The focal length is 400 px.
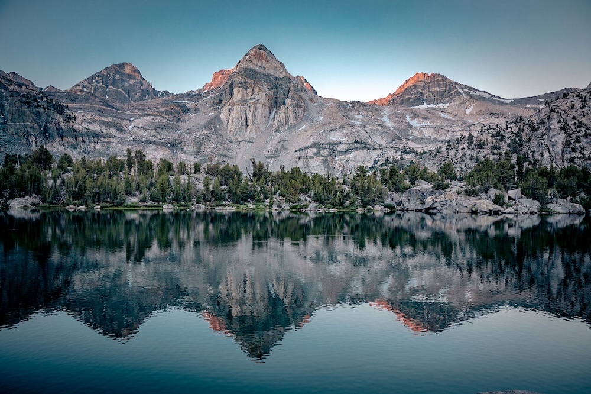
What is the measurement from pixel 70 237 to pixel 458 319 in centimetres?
5126

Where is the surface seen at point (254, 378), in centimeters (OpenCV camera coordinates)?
(-166, 730, 1595)

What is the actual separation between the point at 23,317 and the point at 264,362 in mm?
14890

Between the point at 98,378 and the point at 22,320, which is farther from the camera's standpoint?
the point at 22,320

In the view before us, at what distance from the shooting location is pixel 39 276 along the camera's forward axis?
31547 mm

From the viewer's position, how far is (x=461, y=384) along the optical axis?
1545cm

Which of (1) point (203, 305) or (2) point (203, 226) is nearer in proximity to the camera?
(1) point (203, 305)

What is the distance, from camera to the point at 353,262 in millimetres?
41781

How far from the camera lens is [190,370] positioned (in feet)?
54.2

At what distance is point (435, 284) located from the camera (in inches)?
1286

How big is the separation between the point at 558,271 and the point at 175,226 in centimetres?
6005

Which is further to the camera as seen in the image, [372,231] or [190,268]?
[372,231]

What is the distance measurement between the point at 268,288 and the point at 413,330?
39.5 ft

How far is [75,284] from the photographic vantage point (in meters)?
29.8

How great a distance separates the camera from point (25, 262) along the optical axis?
3634cm

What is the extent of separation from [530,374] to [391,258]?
91.6 feet

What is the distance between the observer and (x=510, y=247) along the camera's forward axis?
5206 centimetres

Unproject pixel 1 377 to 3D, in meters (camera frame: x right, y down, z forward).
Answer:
(-11.57, 7.08, 15.56)

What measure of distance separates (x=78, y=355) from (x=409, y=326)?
17.0 metres

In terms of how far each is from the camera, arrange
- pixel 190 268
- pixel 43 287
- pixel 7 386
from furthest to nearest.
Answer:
pixel 190 268
pixel 43 287
pixel 7 386

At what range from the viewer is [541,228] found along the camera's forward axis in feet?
252

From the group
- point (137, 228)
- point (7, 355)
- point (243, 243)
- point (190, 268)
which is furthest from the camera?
point (137, 228)

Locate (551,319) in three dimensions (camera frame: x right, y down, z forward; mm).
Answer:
(15464, 7402, 23875)
